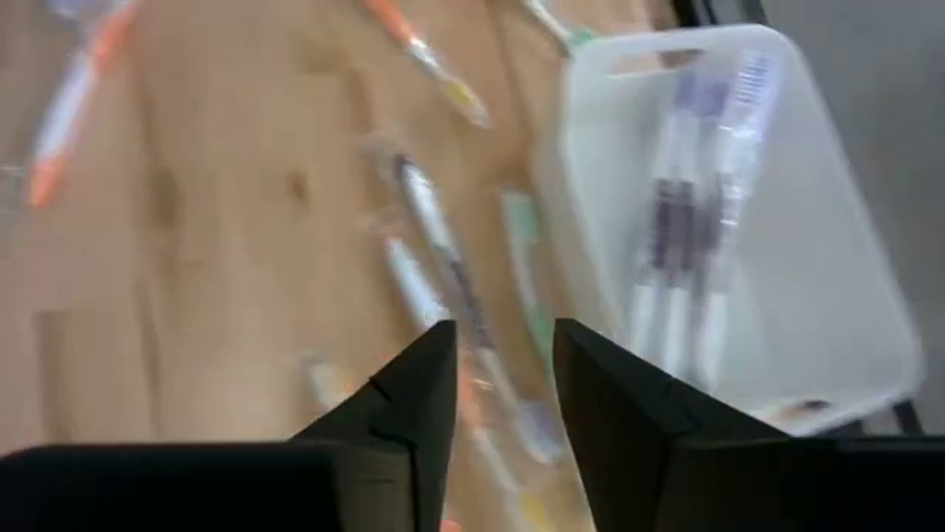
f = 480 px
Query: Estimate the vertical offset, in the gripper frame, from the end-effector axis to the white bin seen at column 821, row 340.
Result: 2.9in down
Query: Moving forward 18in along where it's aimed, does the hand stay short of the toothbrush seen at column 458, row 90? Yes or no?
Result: no
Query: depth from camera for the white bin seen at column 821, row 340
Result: approximately 10.0in
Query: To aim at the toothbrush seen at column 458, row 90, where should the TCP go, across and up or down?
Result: 0.7in left, then 2.0in up
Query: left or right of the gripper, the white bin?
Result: right
